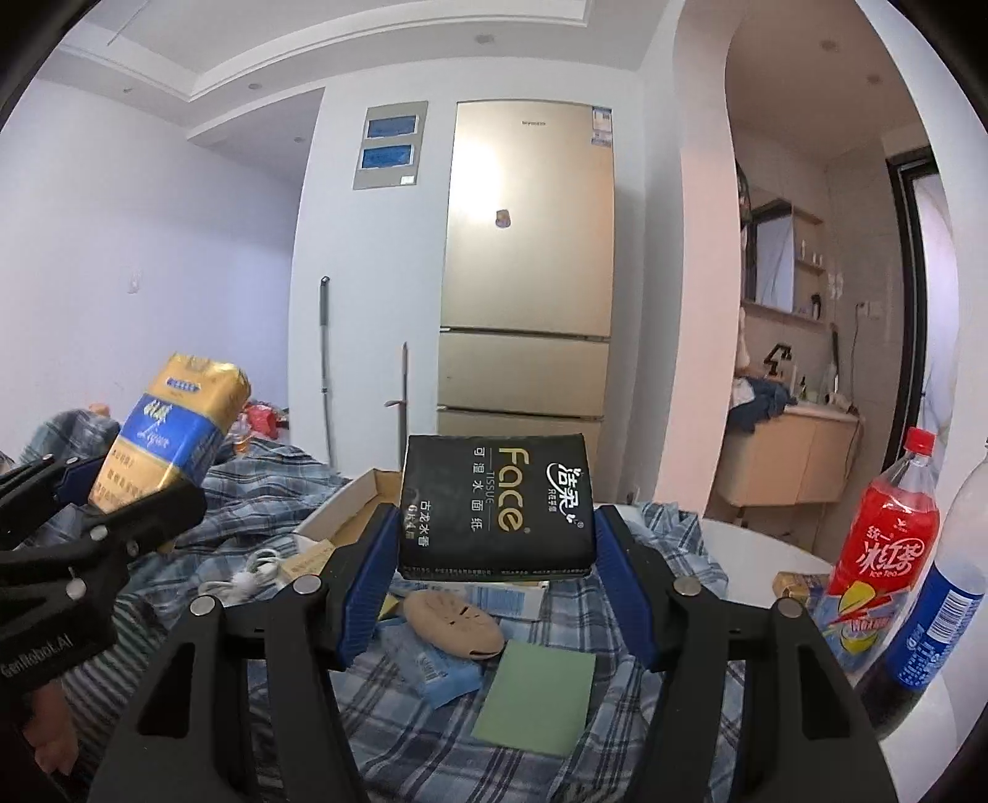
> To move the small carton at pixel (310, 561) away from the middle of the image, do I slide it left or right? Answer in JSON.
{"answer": "left"}
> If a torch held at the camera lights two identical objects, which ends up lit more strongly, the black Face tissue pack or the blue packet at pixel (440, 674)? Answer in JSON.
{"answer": "the black Face tissue pack"}
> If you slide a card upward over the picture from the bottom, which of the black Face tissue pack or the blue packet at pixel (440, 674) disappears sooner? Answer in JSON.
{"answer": "the blue packet"}
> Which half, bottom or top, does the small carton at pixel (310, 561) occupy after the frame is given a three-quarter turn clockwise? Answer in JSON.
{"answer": "bottom"}
